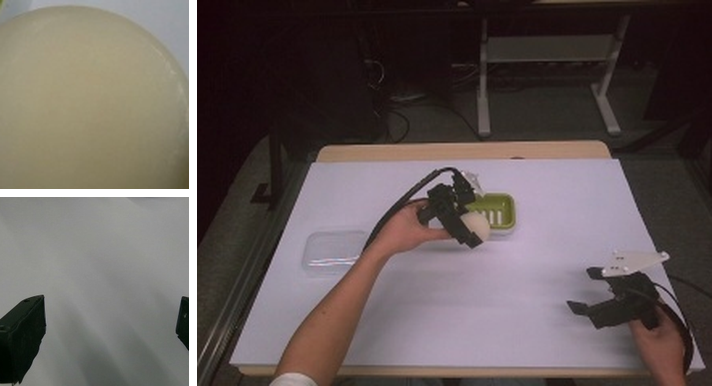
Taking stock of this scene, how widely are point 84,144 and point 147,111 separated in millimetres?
16

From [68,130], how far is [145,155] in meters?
0.018

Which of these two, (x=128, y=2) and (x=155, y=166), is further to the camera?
(x=128, y=2)

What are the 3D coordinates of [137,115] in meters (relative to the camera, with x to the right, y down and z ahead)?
(0.009, 0.005, 0.078)

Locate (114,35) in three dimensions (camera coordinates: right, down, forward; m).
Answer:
(0.004, -0.013, 0.080)

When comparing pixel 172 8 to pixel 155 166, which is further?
pixel 172 8

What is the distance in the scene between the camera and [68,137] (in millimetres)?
75

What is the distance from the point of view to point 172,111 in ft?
0.268

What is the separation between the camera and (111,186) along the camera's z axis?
3.01 inches

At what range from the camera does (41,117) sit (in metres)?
0.074

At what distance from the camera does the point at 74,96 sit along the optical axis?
0.075 m

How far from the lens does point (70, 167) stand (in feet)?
0.245

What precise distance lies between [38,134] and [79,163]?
11 mm

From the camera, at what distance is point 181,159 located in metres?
0.083

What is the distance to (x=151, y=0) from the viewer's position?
0.207 m

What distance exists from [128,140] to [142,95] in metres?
0.011

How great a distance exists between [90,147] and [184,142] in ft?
0.074

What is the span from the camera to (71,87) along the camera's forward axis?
0.246 ft

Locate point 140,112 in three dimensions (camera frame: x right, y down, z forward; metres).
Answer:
(0.010, 0.004, 0.078)
